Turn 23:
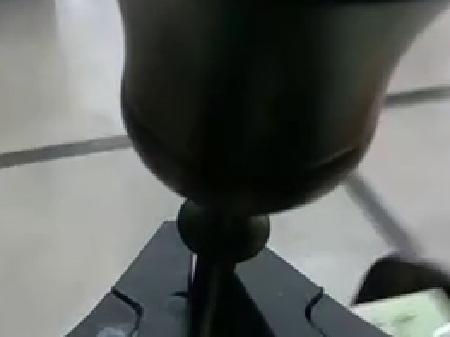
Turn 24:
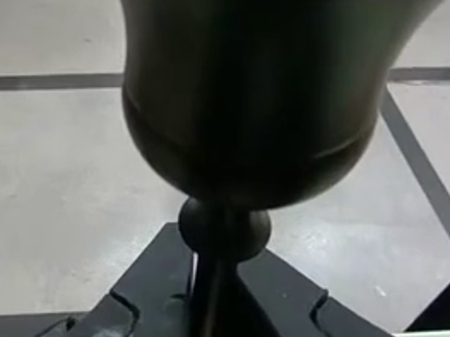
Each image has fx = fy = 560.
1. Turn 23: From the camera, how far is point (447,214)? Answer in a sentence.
Measured from the camera, point (447,214) is 5.9 feet away.
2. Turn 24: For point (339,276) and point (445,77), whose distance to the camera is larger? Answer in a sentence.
Of the pair point (339,276) and point (445,77), the one farther out is point (445,77).
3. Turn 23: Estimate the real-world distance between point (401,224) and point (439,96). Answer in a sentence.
A string stretched from point (401,224) to point (439,96) would measure 2.6 feet.
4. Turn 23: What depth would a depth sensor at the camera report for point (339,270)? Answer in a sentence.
Point (339,270) appears at a camera distance of 5.2 feet.
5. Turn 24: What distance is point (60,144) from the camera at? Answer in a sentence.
As far as I can tell, point (60,144) is 5.2 feet from the camera.
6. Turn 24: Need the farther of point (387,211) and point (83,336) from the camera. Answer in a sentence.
Out of point (387,211) and point (83,336), the one further from the camera is point (387,211).
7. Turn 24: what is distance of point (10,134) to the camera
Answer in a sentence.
Point (10,134) has a depth from the camera of 5.2 feet.
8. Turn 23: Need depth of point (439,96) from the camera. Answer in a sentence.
Point (439,96) has a depth from the camera of 7.5 feet.
